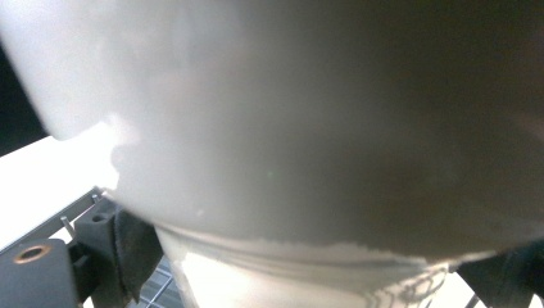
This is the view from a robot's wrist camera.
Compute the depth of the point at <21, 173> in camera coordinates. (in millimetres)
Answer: 360 millimetres.
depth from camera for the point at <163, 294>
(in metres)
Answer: 0.186 metres.
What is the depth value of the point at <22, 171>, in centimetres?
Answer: 36.3 centimetres.
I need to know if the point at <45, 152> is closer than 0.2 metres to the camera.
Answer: No.
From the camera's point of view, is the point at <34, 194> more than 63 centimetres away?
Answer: No.
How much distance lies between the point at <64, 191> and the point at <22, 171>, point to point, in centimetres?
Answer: 9.1 centimetres.
